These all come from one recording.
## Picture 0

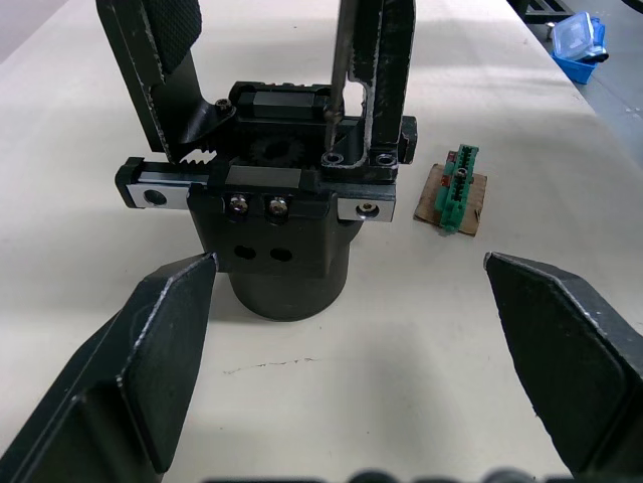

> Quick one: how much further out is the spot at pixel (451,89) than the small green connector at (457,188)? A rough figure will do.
3 in
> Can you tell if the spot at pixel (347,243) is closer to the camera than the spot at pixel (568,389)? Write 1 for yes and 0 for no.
0
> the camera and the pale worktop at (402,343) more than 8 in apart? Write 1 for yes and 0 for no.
0
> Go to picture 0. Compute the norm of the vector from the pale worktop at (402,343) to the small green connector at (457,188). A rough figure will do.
3 in
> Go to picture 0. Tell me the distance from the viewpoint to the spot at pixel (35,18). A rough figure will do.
13 in
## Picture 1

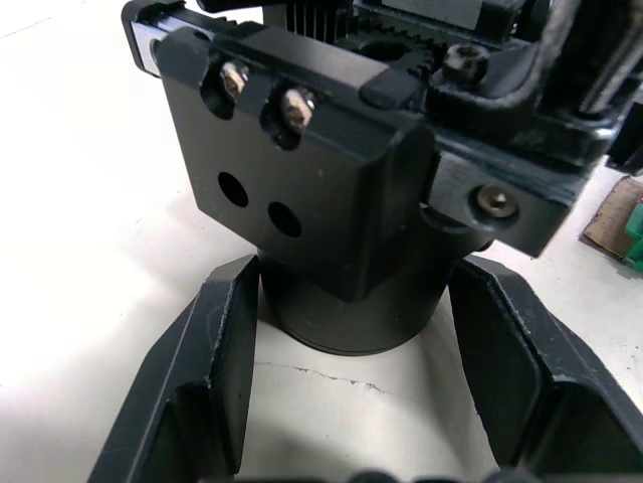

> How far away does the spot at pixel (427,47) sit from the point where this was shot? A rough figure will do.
2 in
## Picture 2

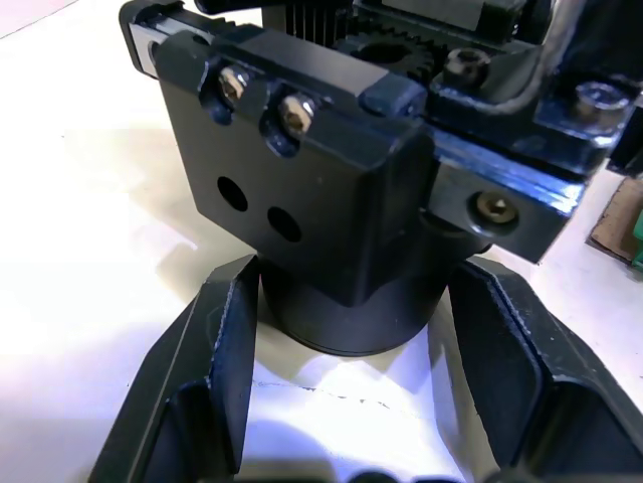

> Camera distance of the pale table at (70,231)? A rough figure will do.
4 in
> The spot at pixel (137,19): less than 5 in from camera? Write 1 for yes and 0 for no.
1
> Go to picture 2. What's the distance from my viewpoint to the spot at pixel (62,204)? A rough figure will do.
5 in
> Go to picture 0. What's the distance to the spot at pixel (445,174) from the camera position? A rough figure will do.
7 in
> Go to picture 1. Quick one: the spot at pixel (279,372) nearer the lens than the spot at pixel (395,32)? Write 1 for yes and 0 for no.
0
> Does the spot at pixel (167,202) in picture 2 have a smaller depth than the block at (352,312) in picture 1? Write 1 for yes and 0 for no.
0
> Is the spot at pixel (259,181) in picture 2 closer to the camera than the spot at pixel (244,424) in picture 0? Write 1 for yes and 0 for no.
1
